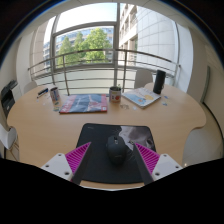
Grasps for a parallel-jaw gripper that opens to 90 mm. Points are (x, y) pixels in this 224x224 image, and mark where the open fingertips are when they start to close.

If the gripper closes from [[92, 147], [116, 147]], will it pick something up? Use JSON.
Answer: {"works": false, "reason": "finger_hits_object"}

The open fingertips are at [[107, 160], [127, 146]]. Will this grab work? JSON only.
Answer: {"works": true}

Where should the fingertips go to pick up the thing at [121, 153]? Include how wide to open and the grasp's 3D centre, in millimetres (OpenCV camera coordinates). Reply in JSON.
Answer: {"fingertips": [[103, 150], [128, 149]], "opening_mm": 85, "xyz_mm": [13, 132, 281]}

